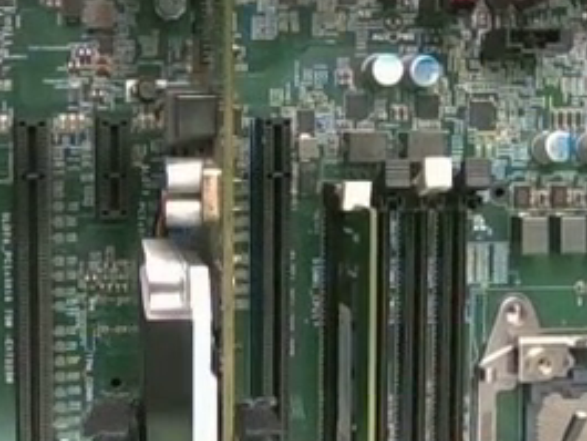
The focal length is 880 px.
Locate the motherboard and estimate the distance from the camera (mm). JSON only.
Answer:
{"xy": [69, 56], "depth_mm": 217}

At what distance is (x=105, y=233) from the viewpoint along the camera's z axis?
0.735 feet

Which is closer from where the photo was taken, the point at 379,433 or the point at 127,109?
the point at 127,109

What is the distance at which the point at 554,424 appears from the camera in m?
0.255

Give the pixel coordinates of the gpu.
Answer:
(178, 349)

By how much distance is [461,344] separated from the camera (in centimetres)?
24.4

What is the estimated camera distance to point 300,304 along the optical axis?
237 mm

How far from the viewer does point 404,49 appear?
23.7cm

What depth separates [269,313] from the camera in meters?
0.233

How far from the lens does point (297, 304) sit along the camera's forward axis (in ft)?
0.778

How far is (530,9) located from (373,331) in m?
0.095

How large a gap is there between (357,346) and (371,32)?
0.272ft

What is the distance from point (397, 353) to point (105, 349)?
77 millimetres

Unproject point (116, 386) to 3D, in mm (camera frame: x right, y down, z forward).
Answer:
(-47, 44, 229)

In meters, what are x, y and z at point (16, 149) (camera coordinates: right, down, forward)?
(-0.069, -0.018, 0.211)

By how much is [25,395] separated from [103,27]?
0.319 ft

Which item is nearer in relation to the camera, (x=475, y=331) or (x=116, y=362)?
(x=116, y=362)

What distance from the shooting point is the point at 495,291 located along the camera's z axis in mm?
249
